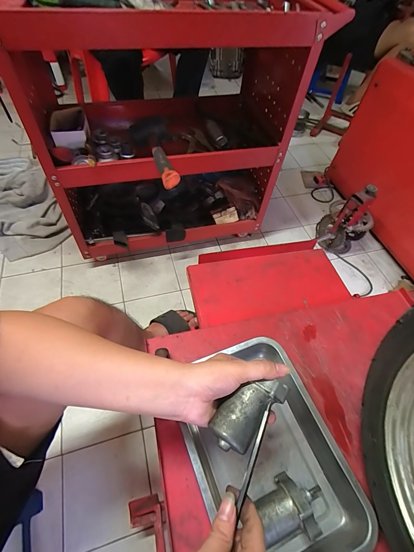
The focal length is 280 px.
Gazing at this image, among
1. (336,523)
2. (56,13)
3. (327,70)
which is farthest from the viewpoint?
(327,70)

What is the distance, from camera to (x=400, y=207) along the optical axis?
106.9 centimetres

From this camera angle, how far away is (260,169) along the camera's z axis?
3.237ft

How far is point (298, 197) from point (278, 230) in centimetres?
26.4

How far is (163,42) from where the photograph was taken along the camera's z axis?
1.645 feet

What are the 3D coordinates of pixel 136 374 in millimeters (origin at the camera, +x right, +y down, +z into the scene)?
(-78, 108, 303)

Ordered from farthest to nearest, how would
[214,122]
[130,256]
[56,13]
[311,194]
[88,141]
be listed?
[311,194] > [130,256] > [214,122] > [88,141] > [56,13]

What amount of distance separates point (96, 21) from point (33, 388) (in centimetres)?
56.6

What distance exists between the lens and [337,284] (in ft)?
2.073

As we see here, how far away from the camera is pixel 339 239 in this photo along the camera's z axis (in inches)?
41.34

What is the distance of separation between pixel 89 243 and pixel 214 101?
2.108 ft

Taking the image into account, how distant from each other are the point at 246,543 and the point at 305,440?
0.855ft

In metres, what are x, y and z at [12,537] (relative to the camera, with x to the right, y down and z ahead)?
(-0.413, 0.556, 0.586)

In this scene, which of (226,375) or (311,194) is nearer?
(226,375)

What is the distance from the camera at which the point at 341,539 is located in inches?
14.75

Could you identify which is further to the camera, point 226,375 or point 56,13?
point 56,13

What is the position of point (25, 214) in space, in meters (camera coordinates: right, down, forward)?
(-0.717, -0.242, 1.086)

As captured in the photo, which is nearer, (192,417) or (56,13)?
(192,417)

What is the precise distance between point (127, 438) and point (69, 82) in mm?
2383

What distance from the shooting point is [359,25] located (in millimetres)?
1467

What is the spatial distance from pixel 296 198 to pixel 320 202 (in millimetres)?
108

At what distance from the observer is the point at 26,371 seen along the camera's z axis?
0.922 ft

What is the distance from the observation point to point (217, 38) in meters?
0.526
